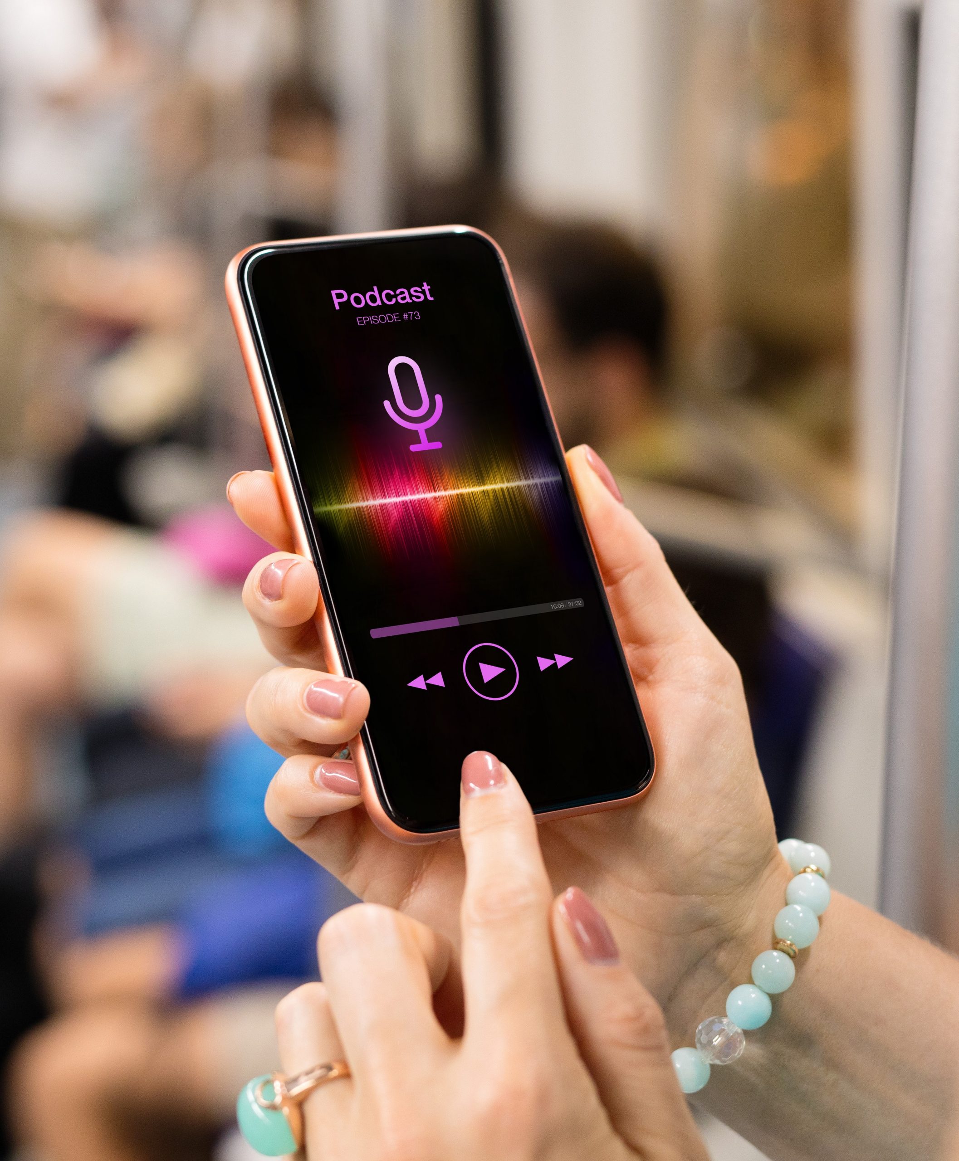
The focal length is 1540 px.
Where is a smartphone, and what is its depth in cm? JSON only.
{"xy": [436, 524], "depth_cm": 37.7}
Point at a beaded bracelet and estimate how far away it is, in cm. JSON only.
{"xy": [765, 968], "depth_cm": 38.4}
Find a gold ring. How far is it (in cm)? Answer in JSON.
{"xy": [299, 1091], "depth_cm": 32.9}
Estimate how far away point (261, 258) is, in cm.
37.8
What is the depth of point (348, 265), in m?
0.383
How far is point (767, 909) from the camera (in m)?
0.391
